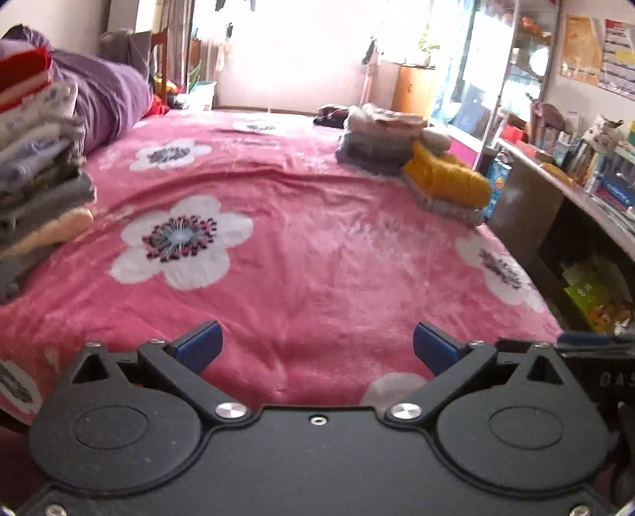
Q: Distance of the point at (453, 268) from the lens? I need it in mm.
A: Looks like 461mm.
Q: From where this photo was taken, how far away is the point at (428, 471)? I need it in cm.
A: 4.3cm.
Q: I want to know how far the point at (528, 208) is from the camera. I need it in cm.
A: Close to 97.0cm.
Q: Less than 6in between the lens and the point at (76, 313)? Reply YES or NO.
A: NO
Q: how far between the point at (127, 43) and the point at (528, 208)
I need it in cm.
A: ~199.6cm
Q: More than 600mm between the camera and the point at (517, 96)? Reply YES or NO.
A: YES
